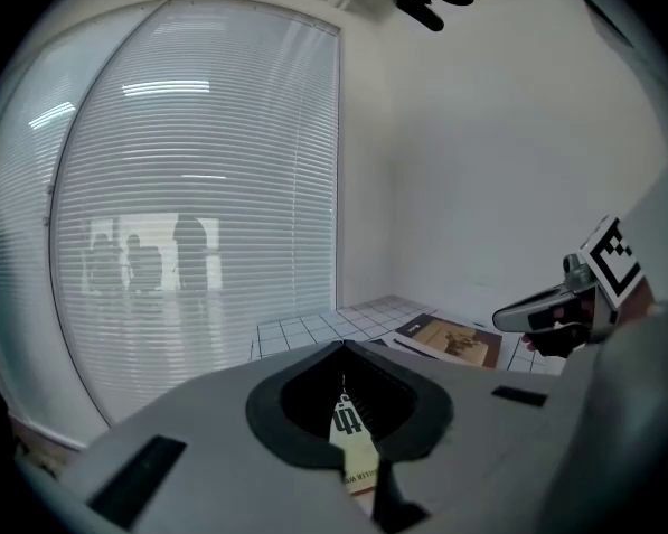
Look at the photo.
[INFO] depth to the surface at (x=317, y=319) (cm): 53.3
[INFO] the surface at (x=301, y=297) depth estimate (cm): 57.8
[INFO] the surface at (x=273, y=146) vs the surface at (x=415, y=177) farther: surface at (x=415, y=177)
[INFO] the surface at (x=336, y=187) z-depth (cm): 58.1
